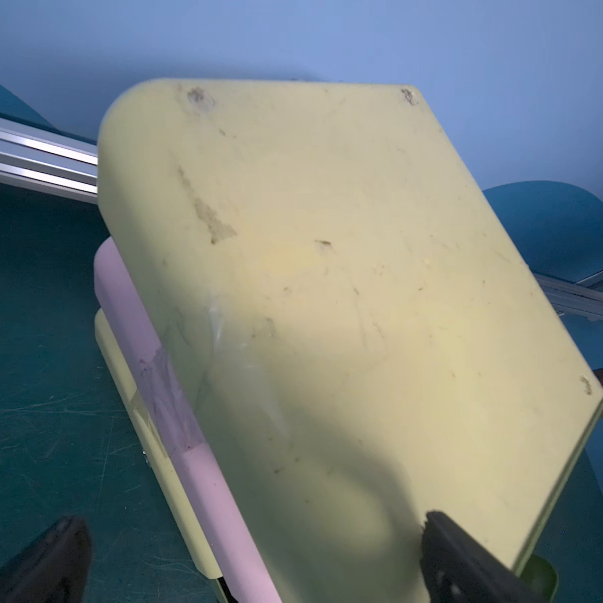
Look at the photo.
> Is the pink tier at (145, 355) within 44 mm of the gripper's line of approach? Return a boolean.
False
